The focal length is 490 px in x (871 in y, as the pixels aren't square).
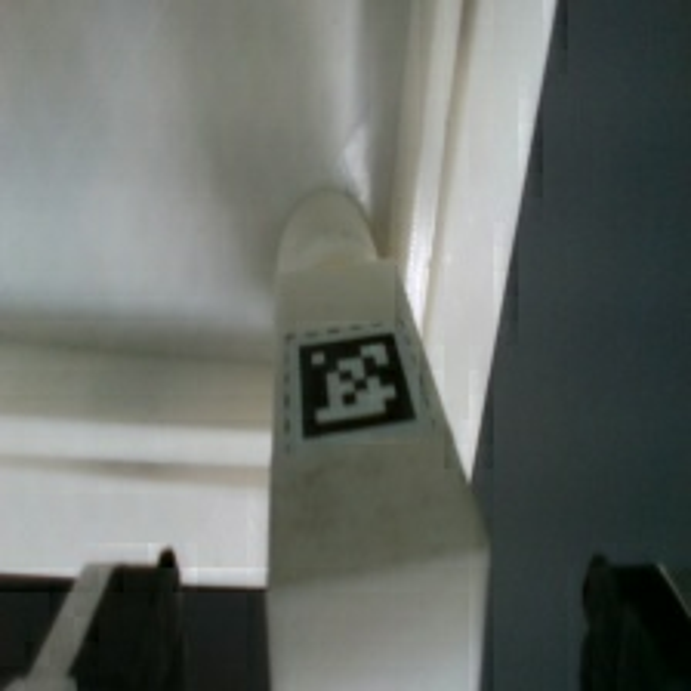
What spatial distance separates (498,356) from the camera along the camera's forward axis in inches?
7.10

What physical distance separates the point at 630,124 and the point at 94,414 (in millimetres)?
179

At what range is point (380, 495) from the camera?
76 millimetres

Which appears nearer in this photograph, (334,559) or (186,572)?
(334,559)

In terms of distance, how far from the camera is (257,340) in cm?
16.5

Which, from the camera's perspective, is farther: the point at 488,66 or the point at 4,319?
the point at 4,319

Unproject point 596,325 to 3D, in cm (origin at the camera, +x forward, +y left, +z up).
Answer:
(18.4, -9.2, 0.3)

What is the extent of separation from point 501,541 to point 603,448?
4.6cm

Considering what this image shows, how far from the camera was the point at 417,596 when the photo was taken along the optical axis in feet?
0.23

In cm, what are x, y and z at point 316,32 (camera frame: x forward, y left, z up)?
(14.4, 1.0, 5.1)

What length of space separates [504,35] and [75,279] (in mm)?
132

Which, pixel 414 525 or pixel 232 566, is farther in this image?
pixel 232 566

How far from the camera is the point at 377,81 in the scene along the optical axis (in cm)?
15.0

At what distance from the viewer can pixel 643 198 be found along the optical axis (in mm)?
174

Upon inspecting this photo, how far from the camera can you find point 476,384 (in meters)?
0.15

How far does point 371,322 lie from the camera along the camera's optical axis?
109 mm

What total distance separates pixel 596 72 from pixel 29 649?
23.5 centimetres

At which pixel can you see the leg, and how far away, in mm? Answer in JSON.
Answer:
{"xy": [377, 464], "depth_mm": 80}
